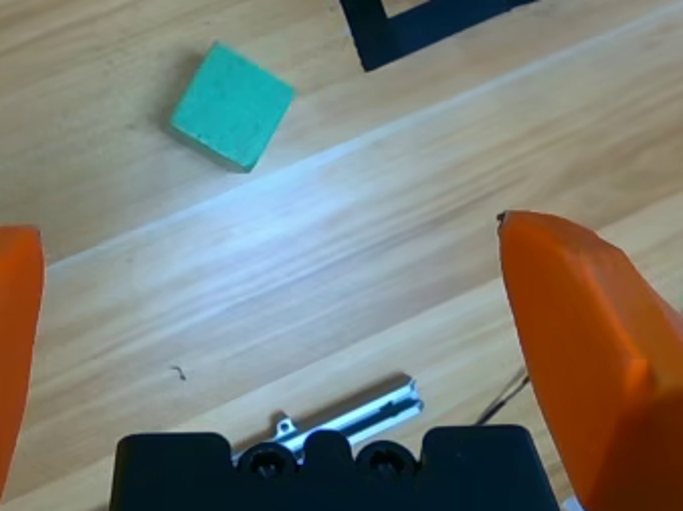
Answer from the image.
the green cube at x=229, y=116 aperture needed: 4 centimeters.
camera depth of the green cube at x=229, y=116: 33 centimeters.
